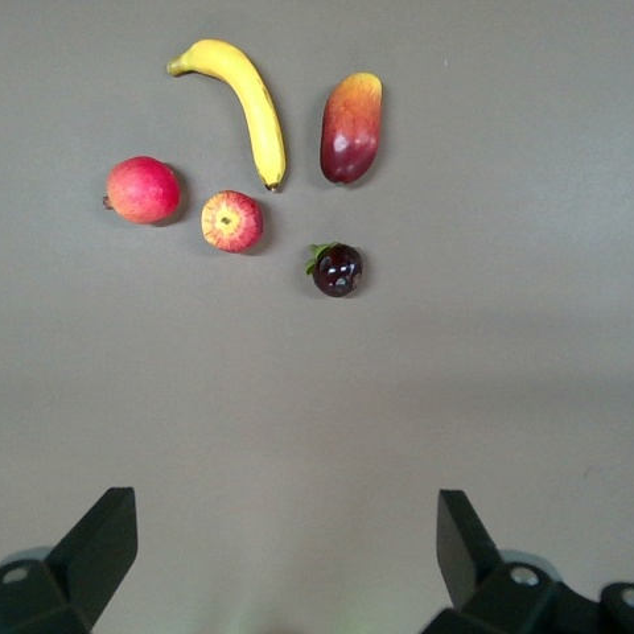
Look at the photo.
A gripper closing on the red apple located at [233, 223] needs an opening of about 6.5 centimetres.
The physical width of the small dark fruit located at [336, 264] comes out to 6.3 centimetres.
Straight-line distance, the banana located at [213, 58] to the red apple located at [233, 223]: 18.7 centimetres.
